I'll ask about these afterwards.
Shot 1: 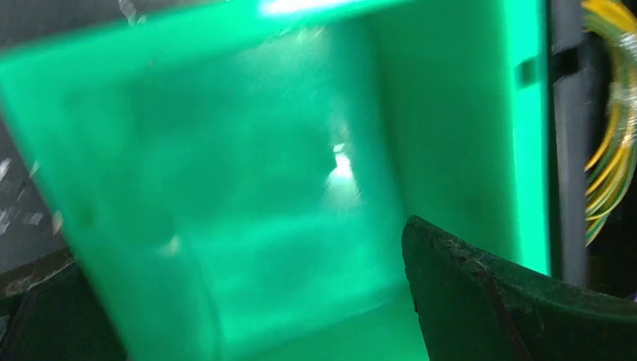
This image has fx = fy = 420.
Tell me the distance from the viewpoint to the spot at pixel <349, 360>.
About 19.7 cm
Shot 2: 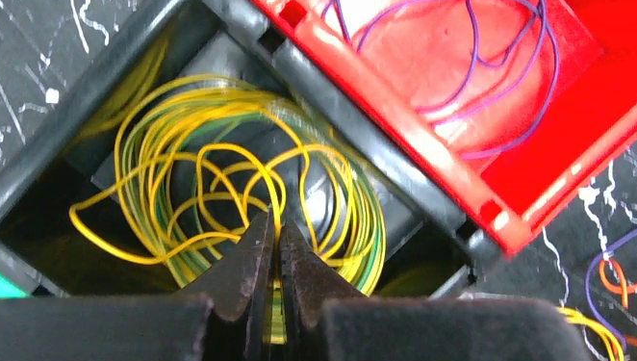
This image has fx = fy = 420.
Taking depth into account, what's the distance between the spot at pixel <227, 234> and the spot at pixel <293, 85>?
About 10.2 cm
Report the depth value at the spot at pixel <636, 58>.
About 19.6 cm
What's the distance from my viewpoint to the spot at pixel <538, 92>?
About 21.4 cm
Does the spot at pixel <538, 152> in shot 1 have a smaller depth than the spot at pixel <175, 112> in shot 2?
Yes
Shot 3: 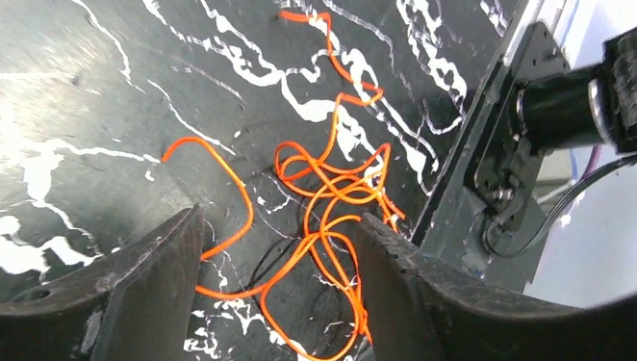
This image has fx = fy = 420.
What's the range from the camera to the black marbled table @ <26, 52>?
About 15.6 cm
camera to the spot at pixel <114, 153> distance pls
About 17.3 cm
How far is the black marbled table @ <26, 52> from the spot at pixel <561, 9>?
About 48.4 cm
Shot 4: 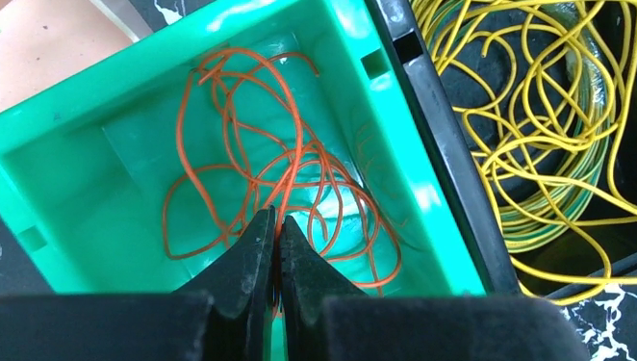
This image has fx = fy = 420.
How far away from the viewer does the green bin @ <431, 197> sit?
About 13.0 cm
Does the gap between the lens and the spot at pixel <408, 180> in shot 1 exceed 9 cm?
Yes
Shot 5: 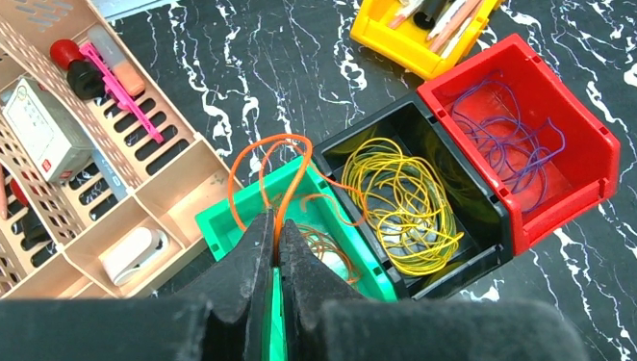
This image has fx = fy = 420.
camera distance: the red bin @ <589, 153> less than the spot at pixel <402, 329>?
No
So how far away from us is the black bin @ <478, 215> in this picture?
About 40.9 cm
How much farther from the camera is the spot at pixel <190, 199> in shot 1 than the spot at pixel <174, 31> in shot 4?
6.4 cm
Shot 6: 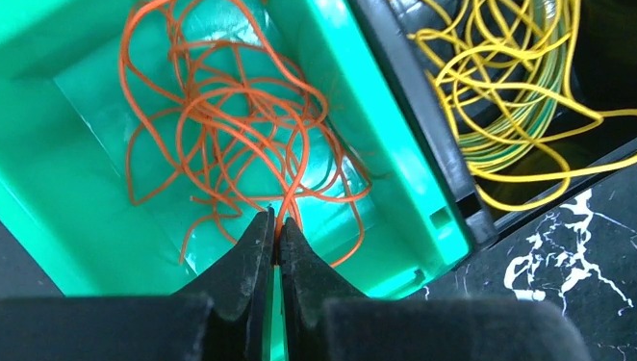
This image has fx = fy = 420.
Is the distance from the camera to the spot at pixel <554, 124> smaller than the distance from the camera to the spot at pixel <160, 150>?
No
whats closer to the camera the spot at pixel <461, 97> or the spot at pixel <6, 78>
The spot at pixel <6, 78>
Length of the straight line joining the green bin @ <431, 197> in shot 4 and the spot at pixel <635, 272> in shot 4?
About 13.0 cm
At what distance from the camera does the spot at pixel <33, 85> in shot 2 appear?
About 18.6 cm
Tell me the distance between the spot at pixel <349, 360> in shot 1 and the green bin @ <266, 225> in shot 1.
About 7.5 cm
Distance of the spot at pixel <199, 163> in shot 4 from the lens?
About 19.0 cm
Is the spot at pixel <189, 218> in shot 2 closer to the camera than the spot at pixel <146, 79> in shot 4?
No
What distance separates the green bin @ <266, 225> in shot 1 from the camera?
About 18.4 cm
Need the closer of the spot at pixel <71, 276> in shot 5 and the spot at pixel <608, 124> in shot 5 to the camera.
The spot at pixel <71, 276> in shot 5
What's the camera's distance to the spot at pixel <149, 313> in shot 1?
About 11.7 cm
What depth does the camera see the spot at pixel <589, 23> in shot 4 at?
About 18.2 cm
